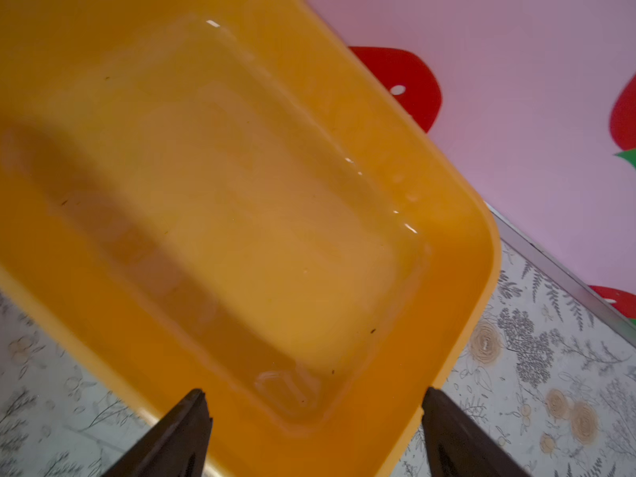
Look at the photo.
- the yellow bin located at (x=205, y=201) left/right of gripper: Left
- the yellow bin forward distance from tips along the gripper's pointing direction: 15.4 cm
